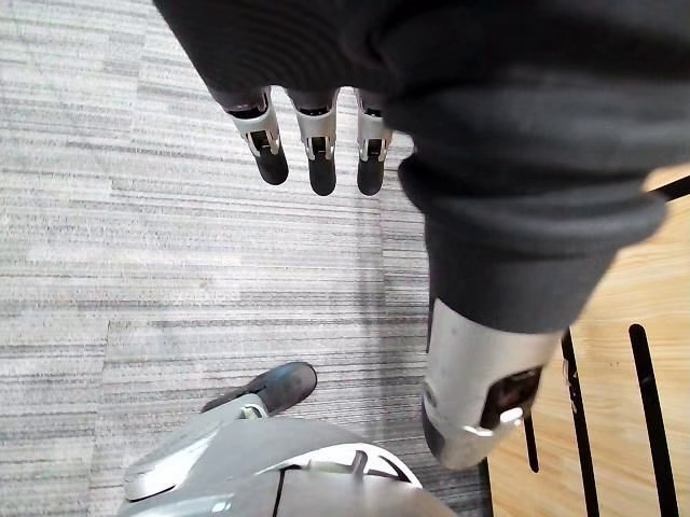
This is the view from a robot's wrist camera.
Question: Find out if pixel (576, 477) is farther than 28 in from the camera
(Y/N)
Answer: N

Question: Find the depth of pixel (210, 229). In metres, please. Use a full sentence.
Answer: Along the camera's viewing axis, pixel (210, 229) is 0.626 m out.

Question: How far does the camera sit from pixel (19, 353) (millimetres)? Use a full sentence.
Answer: In camera coordinates, pixel (19, 353) has a depth of 509 mm.

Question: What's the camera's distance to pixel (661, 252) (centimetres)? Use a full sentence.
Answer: The estimated depth of pixel (661, 252) from the camera is 32.3 cm.

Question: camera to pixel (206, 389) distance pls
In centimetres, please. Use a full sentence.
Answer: Relative to the camera, pixel (206, 389) sits at a depth of 55.2 cm.

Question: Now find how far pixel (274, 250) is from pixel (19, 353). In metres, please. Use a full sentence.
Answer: A straight line from pixel (19, 353) to pixel (274, 250) would be 0.430 m long.

